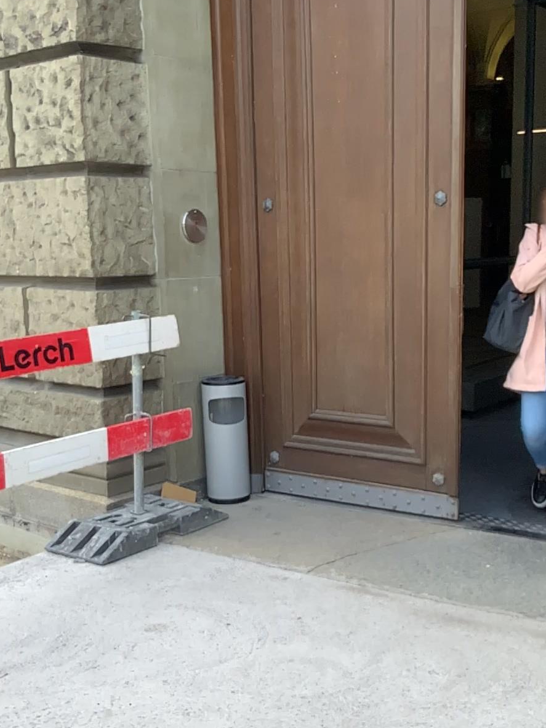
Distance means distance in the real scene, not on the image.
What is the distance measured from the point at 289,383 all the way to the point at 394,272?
85cm

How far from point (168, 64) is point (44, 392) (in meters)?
1.71

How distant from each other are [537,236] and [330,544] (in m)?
1.66

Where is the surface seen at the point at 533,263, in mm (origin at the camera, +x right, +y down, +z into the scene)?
(1167, -451, 4393)

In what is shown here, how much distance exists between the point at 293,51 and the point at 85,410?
1969 millimetres

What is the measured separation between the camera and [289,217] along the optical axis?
4.86 meters

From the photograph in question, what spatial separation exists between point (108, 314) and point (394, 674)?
2.35 m

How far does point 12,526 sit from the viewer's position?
4534 mm

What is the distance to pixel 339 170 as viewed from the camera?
4.66 metres

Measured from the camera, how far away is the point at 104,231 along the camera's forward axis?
15.3ft

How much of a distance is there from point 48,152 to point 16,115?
0.22 meters

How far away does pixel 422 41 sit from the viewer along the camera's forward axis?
14.2 ft

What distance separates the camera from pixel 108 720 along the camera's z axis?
285cm

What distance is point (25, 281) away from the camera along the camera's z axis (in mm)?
4775

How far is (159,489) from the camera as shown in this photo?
484 centimetres

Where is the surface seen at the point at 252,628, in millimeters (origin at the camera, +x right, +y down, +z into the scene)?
(-76, 936, 3443)

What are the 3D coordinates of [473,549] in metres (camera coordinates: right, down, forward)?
(0.85, 0.79, 4.10)

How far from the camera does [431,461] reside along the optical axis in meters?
4.55
